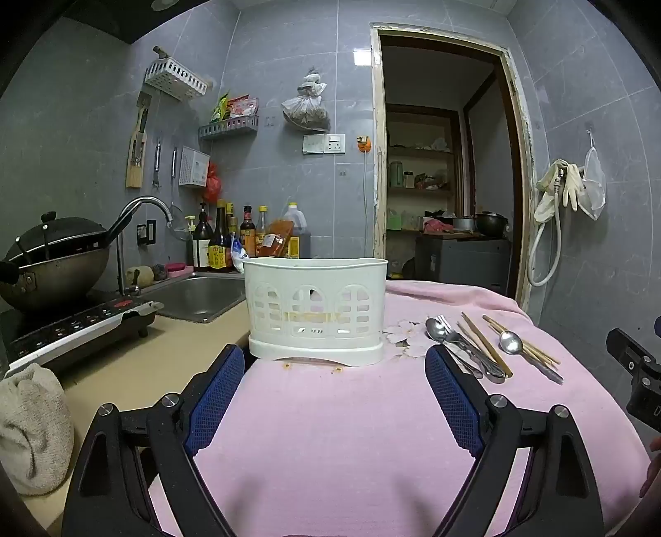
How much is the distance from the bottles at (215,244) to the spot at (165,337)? ~56.8cm
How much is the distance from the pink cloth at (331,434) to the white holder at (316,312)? ~14.5cm
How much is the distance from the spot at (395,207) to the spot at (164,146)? ~195.1cm
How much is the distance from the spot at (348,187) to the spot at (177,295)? ~73.7cm
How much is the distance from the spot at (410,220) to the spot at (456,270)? ~100.1cm
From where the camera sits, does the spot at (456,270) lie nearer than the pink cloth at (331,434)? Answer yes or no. No
